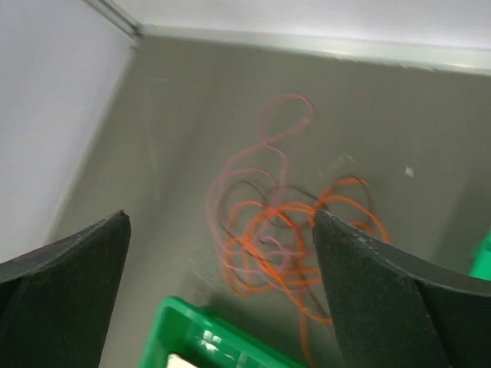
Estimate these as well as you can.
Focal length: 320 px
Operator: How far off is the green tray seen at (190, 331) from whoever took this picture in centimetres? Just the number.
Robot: 41.1
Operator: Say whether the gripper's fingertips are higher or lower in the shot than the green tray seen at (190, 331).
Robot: higher
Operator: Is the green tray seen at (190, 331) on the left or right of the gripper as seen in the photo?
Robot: left
